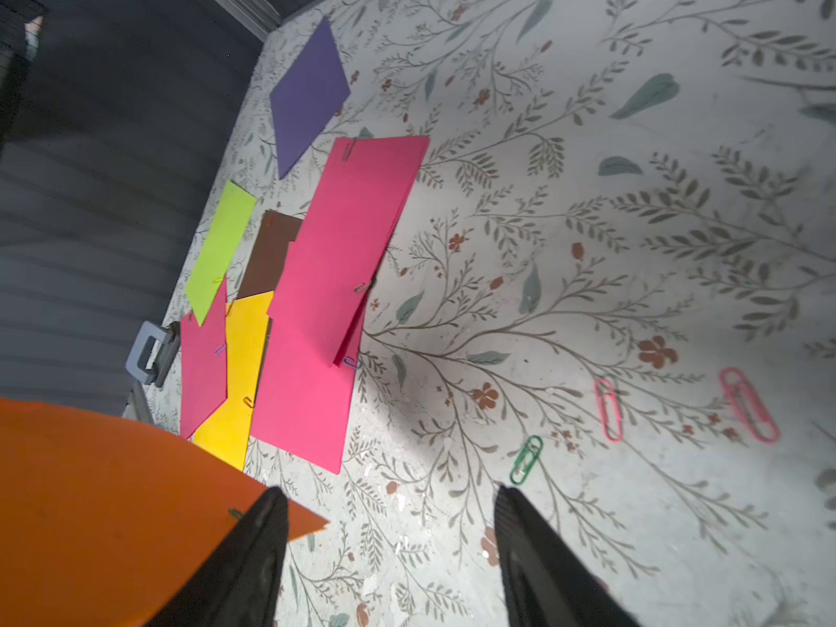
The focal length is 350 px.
how far do the fingers have to go forward to get to the green paperclip at (530, 451)

76 mm

What lateral correction lines the TCP up with the green paperclip at (530, 451)?

73 mm to the right

